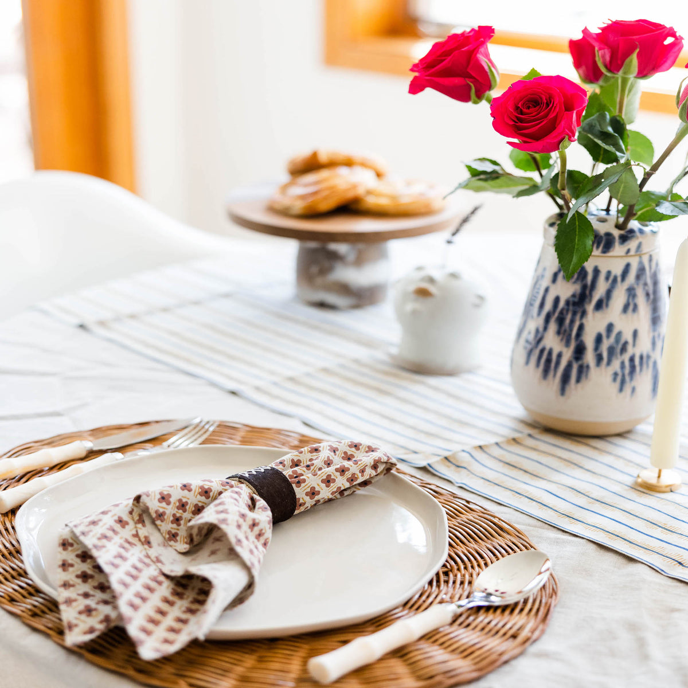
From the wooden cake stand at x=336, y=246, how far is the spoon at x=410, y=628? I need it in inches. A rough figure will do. 25 in
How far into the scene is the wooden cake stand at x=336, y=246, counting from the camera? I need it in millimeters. 1328 mm
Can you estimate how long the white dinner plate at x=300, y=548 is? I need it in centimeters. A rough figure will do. 27 cm
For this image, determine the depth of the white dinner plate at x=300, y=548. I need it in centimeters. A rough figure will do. 82 cm
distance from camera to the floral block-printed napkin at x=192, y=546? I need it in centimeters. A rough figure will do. 78 cm
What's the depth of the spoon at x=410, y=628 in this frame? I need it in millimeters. 743 mm
